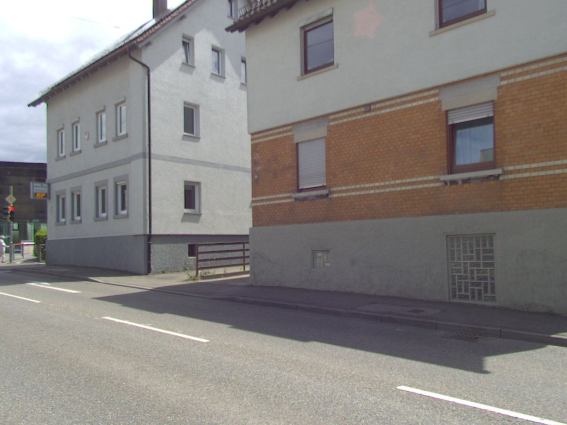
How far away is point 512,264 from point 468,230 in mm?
1001

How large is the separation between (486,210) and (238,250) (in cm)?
1305

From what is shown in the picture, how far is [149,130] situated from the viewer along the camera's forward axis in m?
17.4

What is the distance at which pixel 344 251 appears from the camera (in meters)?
11.1

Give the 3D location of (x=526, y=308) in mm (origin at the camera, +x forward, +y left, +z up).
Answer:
(8368, -4378, -1694)

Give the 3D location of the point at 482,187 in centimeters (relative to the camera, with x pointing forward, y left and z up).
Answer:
(908, -386, 48)

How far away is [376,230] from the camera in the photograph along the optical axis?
1053 cm

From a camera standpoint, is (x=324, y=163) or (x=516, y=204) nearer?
(x=516, y=204)

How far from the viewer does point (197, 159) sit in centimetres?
1901

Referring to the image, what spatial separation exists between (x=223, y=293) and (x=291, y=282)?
70.8 inches

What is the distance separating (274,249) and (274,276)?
2.35 ft

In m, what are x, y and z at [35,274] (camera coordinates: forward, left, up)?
(18.36, 9.96, -2.43)

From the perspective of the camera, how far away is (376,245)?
1052cm

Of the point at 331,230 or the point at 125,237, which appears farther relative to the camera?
the point at 125,237

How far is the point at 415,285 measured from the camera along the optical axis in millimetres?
9869

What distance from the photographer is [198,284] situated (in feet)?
45.1

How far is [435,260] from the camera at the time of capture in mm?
9578

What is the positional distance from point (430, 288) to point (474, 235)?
1373 mm

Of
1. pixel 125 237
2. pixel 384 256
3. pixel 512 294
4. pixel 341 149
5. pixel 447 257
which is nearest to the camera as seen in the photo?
pixel 512 294

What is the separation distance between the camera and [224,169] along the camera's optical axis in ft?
65.9

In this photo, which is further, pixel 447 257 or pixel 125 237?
pixel 125 237

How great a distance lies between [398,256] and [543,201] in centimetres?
299

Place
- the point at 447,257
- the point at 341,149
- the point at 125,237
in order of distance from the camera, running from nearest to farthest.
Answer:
the point at 447,257, the point at 341,149, the point at 125,237
